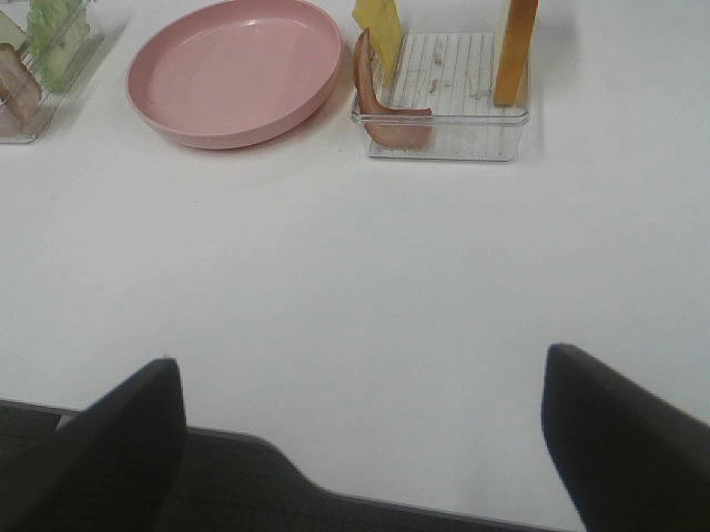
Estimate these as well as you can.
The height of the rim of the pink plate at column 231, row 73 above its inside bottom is 2.3 cm.
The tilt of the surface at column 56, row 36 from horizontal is 86°.
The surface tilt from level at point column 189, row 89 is 2°.
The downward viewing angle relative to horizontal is 56°.
